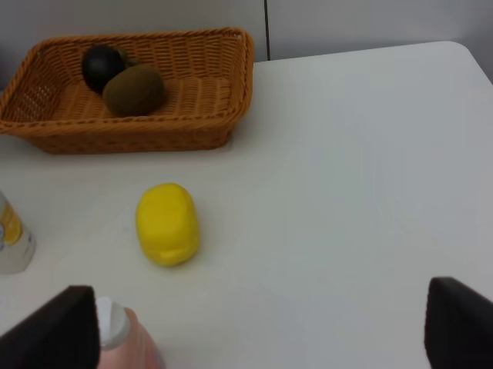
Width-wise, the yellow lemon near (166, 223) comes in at five centimetres.
